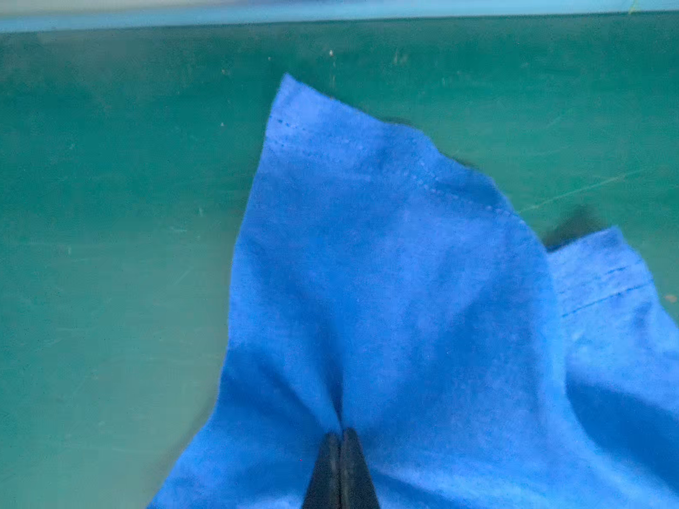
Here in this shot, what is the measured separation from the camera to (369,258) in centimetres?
9.5

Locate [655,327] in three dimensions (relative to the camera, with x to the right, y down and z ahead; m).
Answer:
(0.098, 0.021, 0.087)

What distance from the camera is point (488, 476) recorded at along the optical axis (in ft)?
0.286

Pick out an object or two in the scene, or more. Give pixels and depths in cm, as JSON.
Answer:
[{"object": "blue t-shirt", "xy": [376, 264], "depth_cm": 9.5}]

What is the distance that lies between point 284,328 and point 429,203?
0.062 meters

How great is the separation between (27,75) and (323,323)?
0.158 meters

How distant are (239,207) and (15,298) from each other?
98 mm

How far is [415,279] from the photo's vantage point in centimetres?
9.4

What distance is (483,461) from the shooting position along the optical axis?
8.7 cm

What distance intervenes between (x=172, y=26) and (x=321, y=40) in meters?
0.061

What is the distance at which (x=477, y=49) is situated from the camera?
10.6 centimetres

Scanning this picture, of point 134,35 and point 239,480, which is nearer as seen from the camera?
point 239,480

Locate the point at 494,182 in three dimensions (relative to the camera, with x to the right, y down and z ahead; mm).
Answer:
(54, -23, 100)

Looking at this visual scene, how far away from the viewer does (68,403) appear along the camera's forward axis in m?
0.108

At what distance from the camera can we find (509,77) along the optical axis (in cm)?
10.4

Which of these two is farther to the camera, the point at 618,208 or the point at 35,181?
the point at 35,181

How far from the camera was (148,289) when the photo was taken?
109mm
